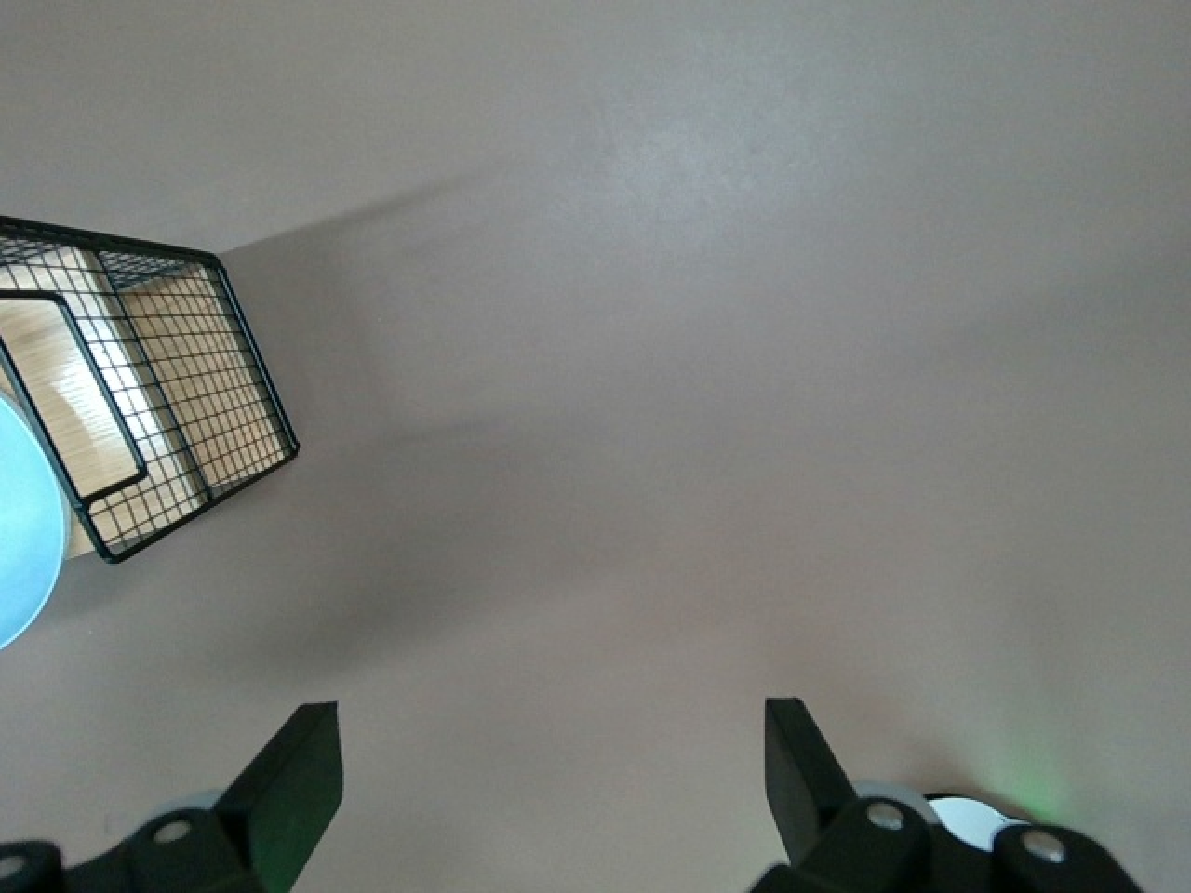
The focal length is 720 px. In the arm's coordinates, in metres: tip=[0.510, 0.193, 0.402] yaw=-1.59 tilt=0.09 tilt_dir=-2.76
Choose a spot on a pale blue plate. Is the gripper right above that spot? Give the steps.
Pale blue plate: at (34, 531)
Where the gripper would land: (562, 423)
Gap right in the picture ≈ -0.286 m
Gap up in the picture ≈ -0.027 m
Picture right, in the arm's axes = (cos(yaw), sin(yaw)) = (cos(-1.59), sin(-1.59)) = (-0.019, -1.000)
Picture up, in the arm's axes = (-sin(yaw), cos(yaw)) = (1.000, -0.019)
Move = gap right · picture right + gap up · picture up = -0.286 · (-0.019, -1.000) + (-0.027) · (1.000, -0.019) = (-0.022, 0.287) m
Goal = tip + move = (0.510, 0.193) + (-0.022, 0.287) = (0.488, 0.480) m
Distance to move = √((-0.022)² + 0.287²) = 0.288 m
Lined up (within 0.02 m)? 0.288 ≥ 0.02, so no
